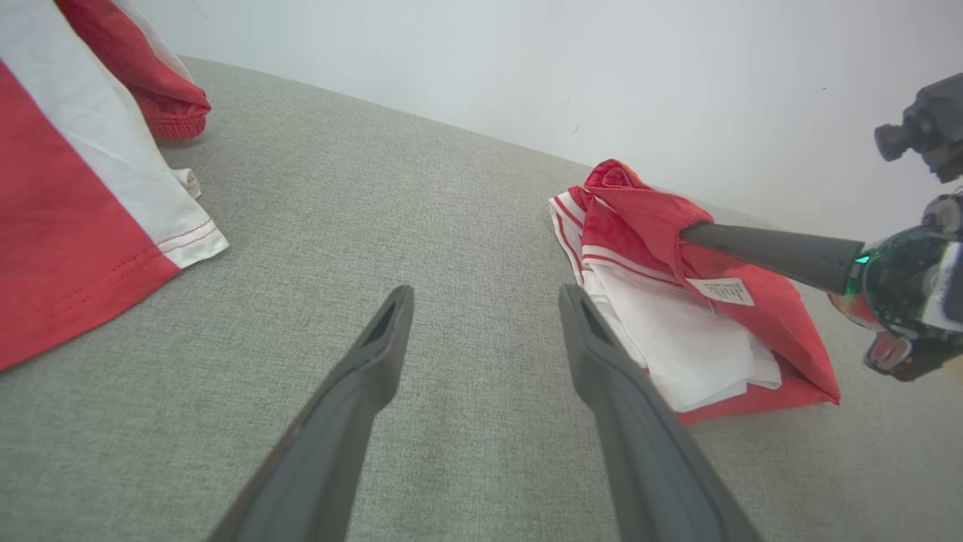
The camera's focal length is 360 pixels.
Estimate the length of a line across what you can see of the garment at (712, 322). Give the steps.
True span ~ 21.4 cm
Opposite edges: (599, 166), (774, 408)
Span in pixels = sqrt((774 - 599)**2 + (408 - 166)**2) = 299 px
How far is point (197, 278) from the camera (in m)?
0.19
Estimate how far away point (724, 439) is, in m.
0.23
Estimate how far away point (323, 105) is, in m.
0.37
